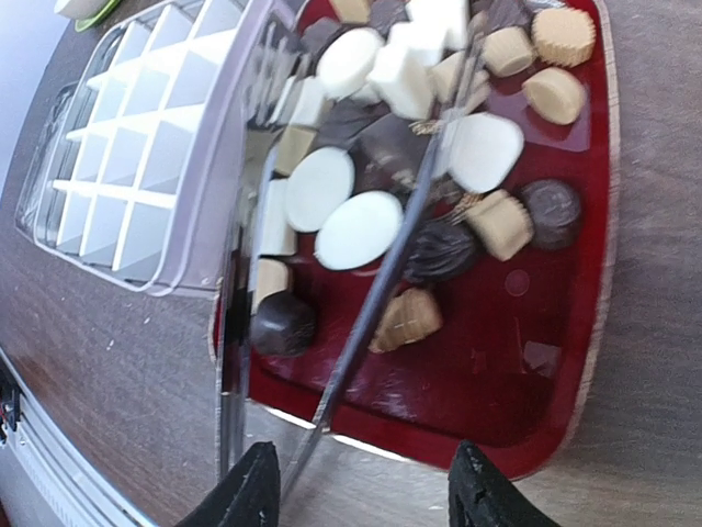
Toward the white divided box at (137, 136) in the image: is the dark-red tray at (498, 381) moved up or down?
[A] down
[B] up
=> [B] up
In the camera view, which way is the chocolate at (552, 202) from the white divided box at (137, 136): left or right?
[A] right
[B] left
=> [A] right
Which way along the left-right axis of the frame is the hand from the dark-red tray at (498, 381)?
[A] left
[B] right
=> [A] left
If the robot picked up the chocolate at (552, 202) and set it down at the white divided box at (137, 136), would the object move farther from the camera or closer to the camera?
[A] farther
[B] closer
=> [A] farther
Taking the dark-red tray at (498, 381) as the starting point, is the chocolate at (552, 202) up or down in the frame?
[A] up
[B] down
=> [A] up
